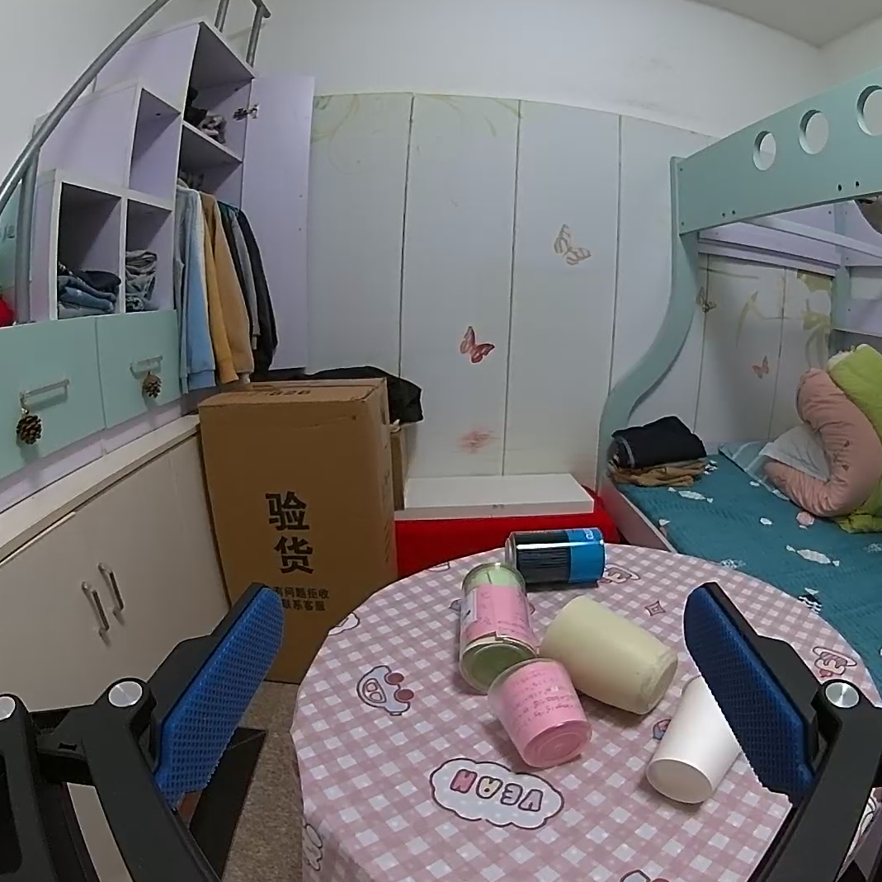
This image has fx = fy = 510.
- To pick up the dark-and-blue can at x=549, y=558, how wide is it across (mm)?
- Approximately 65 mm.
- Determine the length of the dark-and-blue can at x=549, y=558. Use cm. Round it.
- It measures roughly 11 cm.
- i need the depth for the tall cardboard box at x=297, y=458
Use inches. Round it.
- The camera is 44 in from the tall cardboard box at x=297, y=458.
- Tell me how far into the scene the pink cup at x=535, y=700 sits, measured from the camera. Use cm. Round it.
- It's 34 cm away.
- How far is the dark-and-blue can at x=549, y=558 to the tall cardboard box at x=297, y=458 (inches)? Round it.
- My estimate is 29 in.
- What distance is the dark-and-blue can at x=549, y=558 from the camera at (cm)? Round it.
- The dark-and-blue can at x=549, y=558 sits about 57 cm away.
